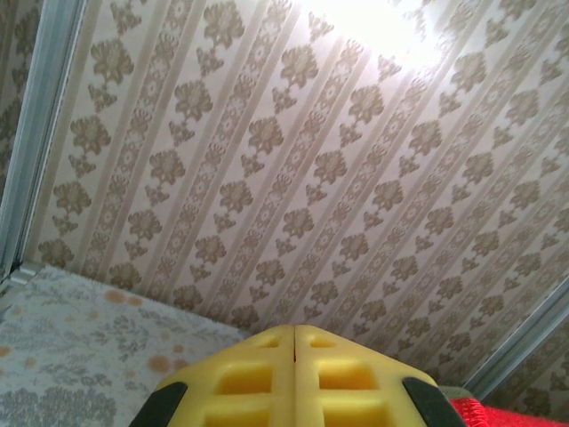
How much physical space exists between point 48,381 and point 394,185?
68.6cm

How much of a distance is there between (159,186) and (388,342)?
26.88 inches

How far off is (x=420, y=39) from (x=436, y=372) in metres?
0.849

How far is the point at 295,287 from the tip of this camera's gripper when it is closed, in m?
0.716

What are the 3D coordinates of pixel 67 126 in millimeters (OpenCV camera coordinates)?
(-389, -154, 606)

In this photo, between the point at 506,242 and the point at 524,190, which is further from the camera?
the point at 506,242

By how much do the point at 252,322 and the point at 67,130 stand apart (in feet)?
1.824

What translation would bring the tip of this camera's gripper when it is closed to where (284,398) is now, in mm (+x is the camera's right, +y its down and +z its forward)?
(-2, -3, -35)

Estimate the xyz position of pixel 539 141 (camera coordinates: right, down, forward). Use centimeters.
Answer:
(51.4, -14.7, 69.9)

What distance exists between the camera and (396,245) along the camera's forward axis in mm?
774

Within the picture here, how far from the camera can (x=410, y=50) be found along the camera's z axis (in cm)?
60.4

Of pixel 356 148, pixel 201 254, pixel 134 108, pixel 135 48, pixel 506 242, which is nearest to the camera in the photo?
pixel 135 48

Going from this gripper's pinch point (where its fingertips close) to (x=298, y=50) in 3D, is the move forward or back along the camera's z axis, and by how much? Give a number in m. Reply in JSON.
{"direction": "forward", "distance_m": 0.495}

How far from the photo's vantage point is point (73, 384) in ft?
1.727

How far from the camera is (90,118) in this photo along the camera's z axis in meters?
0.604

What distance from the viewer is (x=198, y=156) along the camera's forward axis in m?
0.651

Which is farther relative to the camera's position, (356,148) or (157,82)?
(356,148)

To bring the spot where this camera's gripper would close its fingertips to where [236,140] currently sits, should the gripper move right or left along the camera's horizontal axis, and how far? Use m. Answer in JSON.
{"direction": "left", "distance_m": 0.096}

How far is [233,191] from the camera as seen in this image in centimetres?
68.7

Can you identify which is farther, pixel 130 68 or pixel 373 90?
pixel 373 90

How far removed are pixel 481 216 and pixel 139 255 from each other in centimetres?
74.8

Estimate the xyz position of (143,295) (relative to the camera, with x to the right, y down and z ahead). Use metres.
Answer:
(-0.321, 0.182, 0.769)

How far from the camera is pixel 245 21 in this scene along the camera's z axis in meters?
0.563

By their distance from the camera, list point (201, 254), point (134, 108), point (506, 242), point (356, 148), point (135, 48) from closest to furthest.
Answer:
1. point (135, 48)
2. point (134, 108)
3. point (356, 148)
4. point (201, 254)
5. point (506, 242)

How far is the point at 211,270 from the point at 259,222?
0.156 meters

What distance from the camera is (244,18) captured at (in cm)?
56.0

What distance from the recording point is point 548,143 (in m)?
0.703
